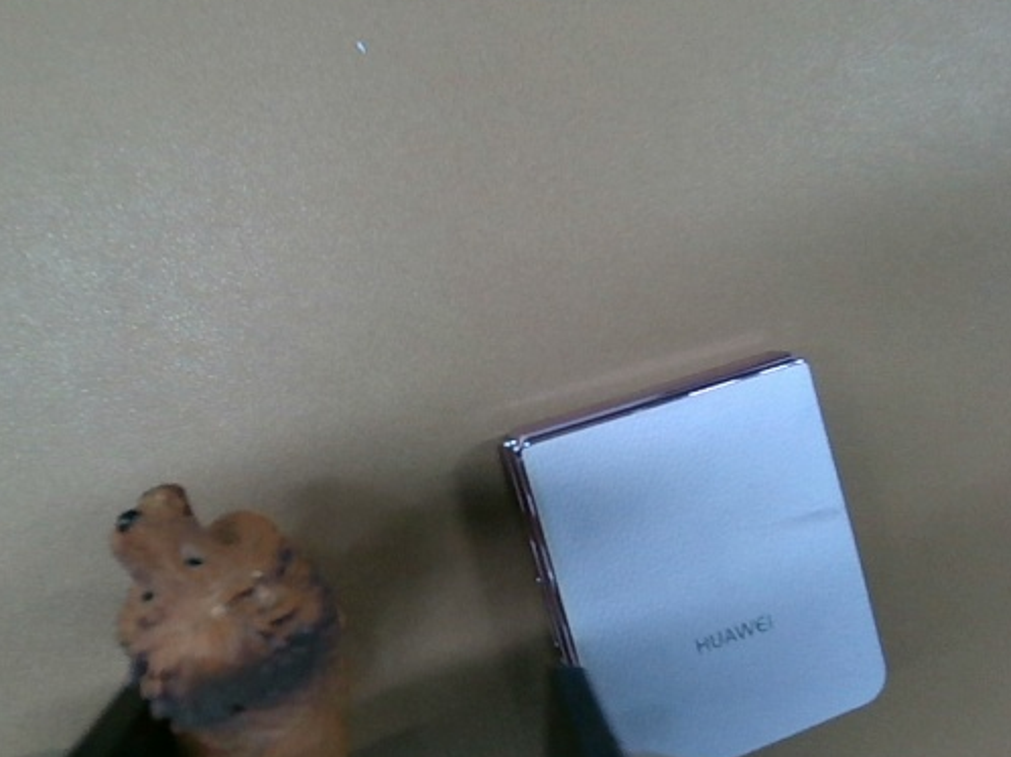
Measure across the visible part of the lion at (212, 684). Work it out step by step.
Actual span ~ 3.3 cm
Edges: (141, 691), (345, 673)
Span in pixels = sqrt((345 - 141)**2 + (691 - 673)**2) = 205 px
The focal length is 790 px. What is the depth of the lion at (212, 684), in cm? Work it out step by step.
Distance = focal length * actual span / span in pixels = 790 * 3.3 / 205 = 12.7 cm
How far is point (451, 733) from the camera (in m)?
0.19
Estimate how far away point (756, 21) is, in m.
0.20
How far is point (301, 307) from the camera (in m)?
0.18
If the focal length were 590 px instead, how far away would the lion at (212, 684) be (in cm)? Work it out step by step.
Distance = focal length * actual span / span in pixels = 590 * 3.3 / 205 = 9.5 cm
